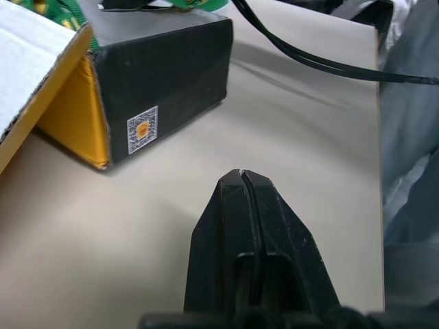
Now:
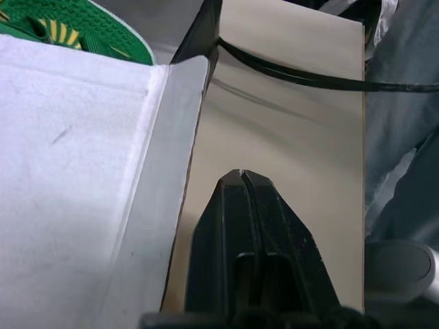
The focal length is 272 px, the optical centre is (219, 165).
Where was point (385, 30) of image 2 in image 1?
[397, 34]
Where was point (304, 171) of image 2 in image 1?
[321, 169]
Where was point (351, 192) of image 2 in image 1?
[368, 190]
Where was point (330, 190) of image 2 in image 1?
[347, 188]
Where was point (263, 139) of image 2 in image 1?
[279, 138]
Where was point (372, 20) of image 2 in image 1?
[383, 24]
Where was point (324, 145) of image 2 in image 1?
[339, 145]
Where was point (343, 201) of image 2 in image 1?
[361, 199]
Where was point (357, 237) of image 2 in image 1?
[376, 234]
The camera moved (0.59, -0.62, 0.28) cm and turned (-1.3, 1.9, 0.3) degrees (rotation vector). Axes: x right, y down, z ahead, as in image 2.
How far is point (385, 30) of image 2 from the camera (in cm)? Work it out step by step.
In image 1: (397, 34)
Lens distortion: small
Without the rotation = (397, 34) rotated by (1.3, -1.9, -0.3) degrees = (386, 28)
Shift in y = 28 - 30 = -2 px, too small to triangulate
Depth ≈ 79.1 cm
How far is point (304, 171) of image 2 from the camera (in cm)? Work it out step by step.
In image 1: (321, 169)
Lens distortion: small
Without the rotation = (321, 169) rotated by (1.3, -1.9, -0.3) degrees = (311, 162)
Shift in y = 162 - 171 = -9 px, too small to triangulate
Depth ≈ 19.6 cm
